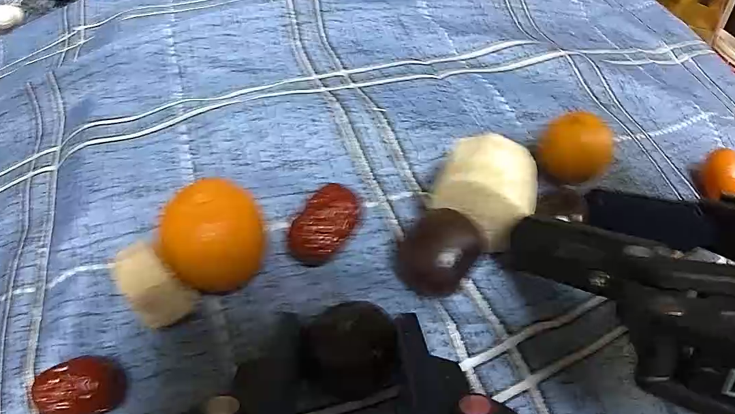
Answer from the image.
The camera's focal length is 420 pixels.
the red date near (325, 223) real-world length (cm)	2.9
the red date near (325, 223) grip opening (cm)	1.7
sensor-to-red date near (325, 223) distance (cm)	13.6
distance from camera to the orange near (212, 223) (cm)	11.8
